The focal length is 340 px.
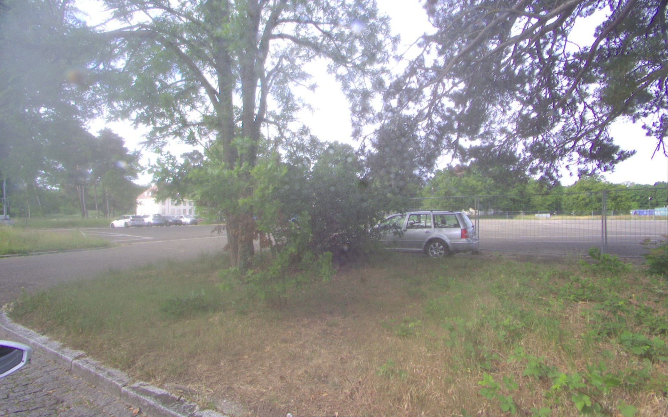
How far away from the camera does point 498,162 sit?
12605 mm

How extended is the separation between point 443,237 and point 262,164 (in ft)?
24.9

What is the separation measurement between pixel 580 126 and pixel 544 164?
4.61 ft

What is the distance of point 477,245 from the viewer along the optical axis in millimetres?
10035

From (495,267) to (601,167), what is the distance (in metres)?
5.26

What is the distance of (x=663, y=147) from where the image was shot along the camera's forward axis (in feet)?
27.1

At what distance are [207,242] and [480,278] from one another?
49.1 feet

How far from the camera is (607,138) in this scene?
954 cm

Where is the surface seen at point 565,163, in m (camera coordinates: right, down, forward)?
(7.33, -1.58, 10.82)

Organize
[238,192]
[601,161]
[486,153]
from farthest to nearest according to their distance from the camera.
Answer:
[486,153] → [601,161] → [238,192]

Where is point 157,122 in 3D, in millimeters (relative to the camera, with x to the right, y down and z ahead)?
(-1973, -985, 3802)

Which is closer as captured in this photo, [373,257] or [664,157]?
[373,257]

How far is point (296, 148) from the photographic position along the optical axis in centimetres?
1093

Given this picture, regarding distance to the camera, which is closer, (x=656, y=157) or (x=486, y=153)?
(x=656, y=157)

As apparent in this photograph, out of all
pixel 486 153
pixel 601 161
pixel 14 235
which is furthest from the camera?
pixel 14 235

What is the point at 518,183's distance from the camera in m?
10.6

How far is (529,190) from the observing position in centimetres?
1045

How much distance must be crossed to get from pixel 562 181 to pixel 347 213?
8.15m

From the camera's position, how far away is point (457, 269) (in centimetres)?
825

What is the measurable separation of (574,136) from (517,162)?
2878 millimetres

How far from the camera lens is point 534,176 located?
10.3 meters

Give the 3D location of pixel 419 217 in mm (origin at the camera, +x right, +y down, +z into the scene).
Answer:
(2892, 85, 11560)
